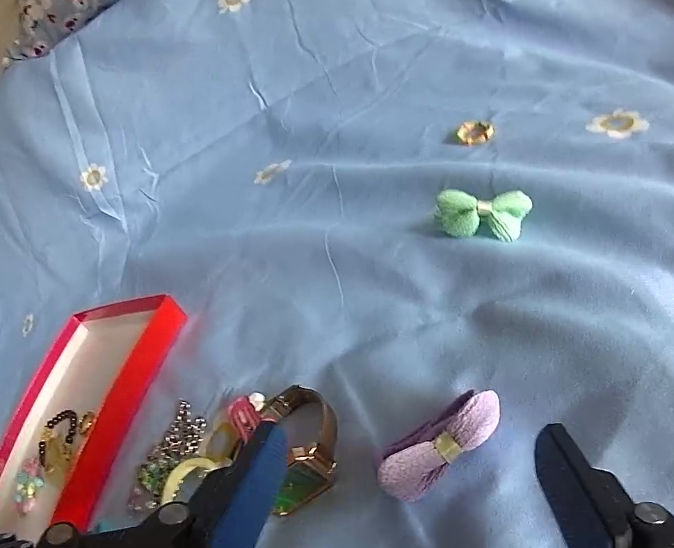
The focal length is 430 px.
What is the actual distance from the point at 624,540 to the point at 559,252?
0.15m

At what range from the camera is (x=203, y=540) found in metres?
0.07

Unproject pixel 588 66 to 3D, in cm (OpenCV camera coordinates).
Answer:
(22.9, -20.8, 32.4)

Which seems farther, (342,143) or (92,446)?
(342,143)

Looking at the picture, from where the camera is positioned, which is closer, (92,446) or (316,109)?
(92,446)

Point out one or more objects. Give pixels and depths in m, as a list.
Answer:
- bed (643, 339): 0.124 m

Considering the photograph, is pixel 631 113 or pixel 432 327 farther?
pixel 631 113

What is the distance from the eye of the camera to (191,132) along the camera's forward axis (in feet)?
1.79

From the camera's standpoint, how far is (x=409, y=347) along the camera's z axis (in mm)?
195

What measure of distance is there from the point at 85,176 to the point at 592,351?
67.8 centimetres

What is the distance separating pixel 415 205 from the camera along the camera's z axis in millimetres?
266

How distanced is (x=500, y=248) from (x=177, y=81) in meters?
0.53

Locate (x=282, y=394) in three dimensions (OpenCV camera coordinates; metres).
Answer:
(-0.028, 0.059, 0.208)

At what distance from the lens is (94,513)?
0.732 feet

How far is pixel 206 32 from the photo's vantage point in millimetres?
515

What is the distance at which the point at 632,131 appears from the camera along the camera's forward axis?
0.737 ft

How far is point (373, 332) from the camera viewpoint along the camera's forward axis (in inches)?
8.48

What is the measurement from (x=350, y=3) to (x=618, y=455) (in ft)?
1.74
